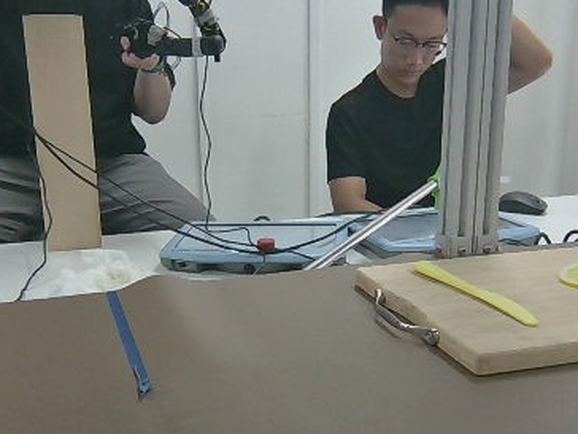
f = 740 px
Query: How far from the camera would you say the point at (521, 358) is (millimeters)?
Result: 533 millimeters
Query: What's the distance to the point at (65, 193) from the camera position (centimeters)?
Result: 128.5 centimeters
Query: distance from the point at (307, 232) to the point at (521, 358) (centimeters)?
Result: 76.3 centimeters
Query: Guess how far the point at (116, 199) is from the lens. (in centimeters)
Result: 158.3 centimeters
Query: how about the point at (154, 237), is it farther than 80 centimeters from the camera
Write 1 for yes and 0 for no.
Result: 1
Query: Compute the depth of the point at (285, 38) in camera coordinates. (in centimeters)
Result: 272.5 centimeters
